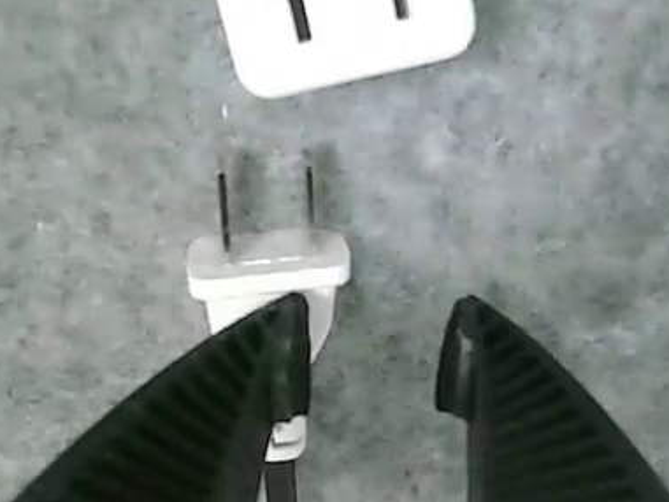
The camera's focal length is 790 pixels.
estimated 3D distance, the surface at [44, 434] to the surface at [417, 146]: 79 millimeters
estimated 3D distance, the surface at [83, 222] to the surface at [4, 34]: 29 millimeters
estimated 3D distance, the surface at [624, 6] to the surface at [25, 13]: 86 millimeters
